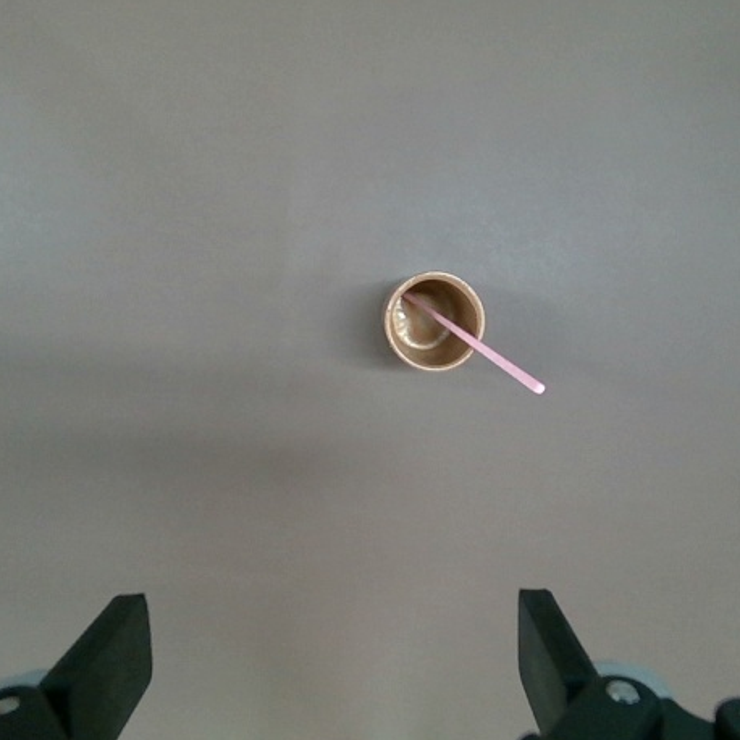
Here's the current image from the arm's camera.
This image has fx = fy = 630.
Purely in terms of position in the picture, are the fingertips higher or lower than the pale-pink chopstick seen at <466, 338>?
lower
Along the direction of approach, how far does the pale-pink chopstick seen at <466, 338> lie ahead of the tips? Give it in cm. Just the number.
35.6
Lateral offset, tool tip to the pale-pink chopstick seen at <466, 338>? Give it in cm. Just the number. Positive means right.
+8.8
